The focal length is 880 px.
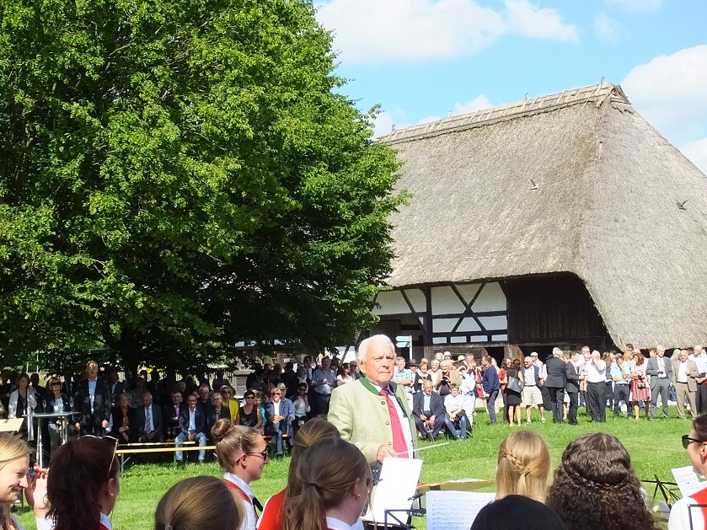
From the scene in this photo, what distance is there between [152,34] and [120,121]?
1.81 metres

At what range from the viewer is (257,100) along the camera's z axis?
1521cm

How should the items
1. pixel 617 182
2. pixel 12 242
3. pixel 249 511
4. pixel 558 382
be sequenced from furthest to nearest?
pixel 617 182, pixel 558 382, pixel 12 242, pixel 249 511

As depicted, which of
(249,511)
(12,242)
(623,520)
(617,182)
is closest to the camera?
(623,520)

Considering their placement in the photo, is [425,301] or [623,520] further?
[425,301]

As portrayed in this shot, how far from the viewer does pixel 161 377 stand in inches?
883

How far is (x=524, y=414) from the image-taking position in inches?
848

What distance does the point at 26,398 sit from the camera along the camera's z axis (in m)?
15.0

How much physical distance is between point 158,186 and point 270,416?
18.5ft

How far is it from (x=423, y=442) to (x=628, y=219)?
15883 mm

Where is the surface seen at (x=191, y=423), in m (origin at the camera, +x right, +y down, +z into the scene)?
(-3.03, 2.97, 16.27)

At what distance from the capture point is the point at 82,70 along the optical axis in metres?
13.8

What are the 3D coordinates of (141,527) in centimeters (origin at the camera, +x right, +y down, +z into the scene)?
(-227, 281, 924)

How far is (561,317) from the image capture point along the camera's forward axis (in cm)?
2823

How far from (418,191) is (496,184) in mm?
4032

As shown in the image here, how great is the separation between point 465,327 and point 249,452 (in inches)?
1024

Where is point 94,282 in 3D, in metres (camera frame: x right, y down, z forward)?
(-4.14, 0.28, 13.92)

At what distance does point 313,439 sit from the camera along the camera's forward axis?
15.7 ft

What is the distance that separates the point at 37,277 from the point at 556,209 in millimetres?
20034

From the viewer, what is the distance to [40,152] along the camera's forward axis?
45.3 feet

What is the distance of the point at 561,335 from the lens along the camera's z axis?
27990 mm

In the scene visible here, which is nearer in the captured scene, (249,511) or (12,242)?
(249,511)
